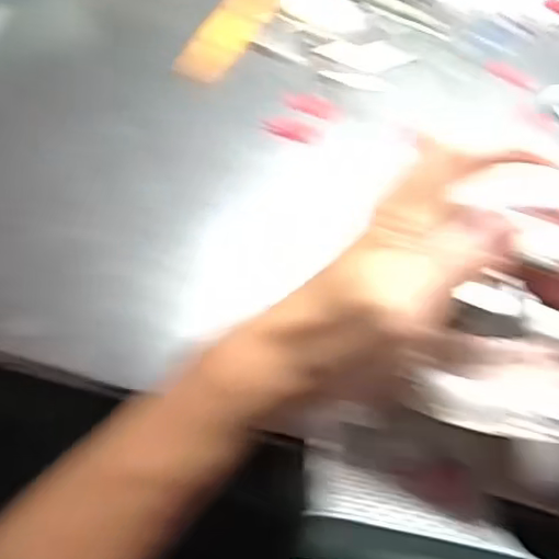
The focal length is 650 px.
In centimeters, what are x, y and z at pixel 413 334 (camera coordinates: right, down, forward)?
(4.9, 2.0, 23.8)

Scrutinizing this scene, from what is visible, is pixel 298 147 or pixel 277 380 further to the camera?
pixel 298 147

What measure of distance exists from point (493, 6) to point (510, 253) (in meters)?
0.330

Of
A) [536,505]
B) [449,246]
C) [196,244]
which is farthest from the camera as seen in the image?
[196,244]

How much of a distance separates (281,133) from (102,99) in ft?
0.403

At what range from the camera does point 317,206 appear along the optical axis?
0.390m

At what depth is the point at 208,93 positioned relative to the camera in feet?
1.398

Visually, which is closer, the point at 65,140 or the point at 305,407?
the point at 305,407

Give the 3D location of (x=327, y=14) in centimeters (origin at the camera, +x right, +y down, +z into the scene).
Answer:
(3.4, -19.0, 46.7)

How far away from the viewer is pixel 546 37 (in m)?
0.481

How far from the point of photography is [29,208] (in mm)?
395

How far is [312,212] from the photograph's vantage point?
0.389 metres

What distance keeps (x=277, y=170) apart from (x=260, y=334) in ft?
0.581

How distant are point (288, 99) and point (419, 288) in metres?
0.223

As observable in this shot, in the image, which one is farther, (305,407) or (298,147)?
(298,147)

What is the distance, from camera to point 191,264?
0.386m

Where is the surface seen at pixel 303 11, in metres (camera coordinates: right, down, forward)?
(0.017, -0.193, 0.467)

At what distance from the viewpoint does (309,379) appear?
249mm

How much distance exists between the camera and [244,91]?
42.4 cm

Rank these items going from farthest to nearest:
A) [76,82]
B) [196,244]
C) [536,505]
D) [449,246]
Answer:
[76,82] → [196,244] → [536,505] → [449,246]

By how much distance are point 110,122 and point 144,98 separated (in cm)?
2.8

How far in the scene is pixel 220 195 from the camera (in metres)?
0.402

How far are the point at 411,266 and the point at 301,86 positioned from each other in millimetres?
224
